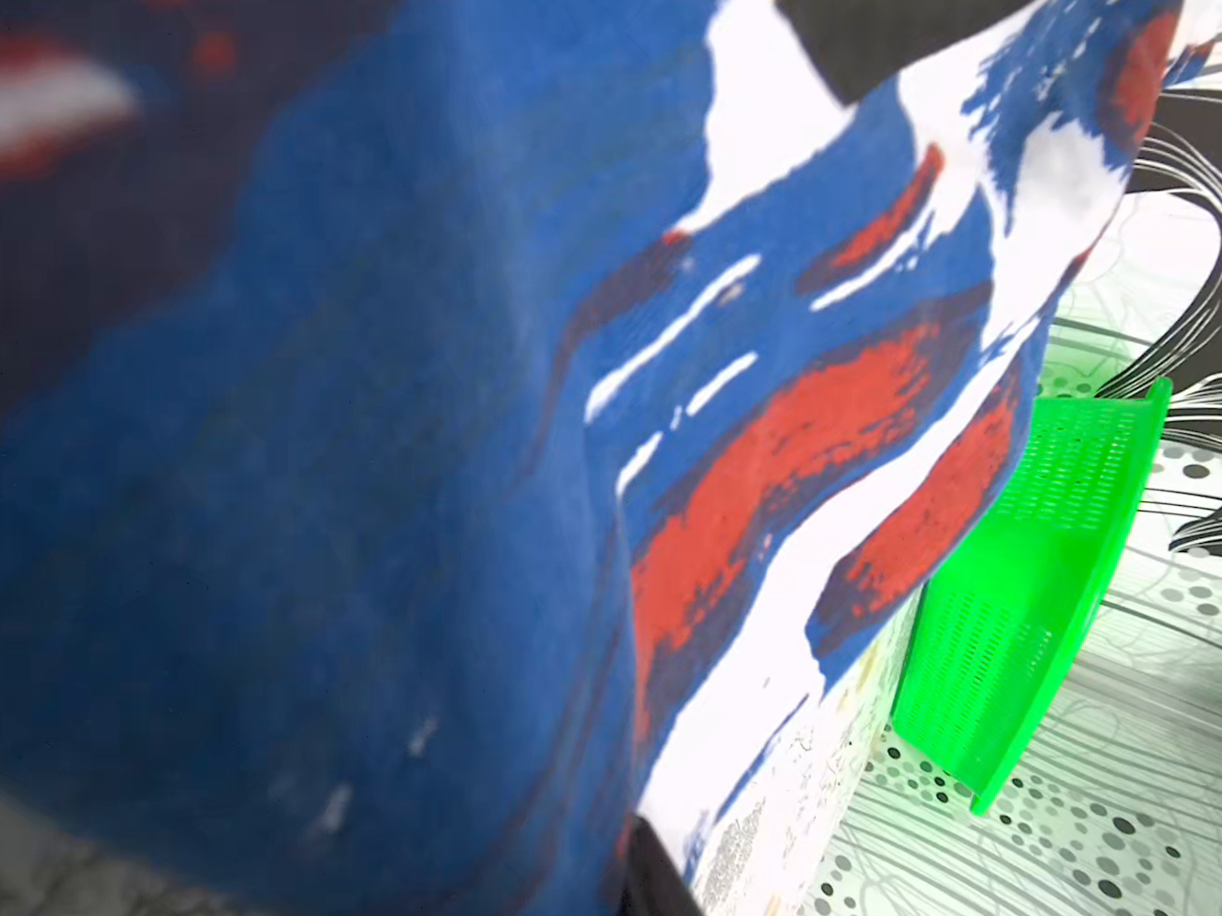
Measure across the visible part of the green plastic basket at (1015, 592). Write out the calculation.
True size ≈ 34.7 cm
Edge pixels: (932, 759), (1111, 400)
Size in pixels = √((1111 - 932)² + (759 - 400)²) = 401 px
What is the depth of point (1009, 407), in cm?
19.5
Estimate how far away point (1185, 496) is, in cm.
57.7
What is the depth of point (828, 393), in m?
0.113
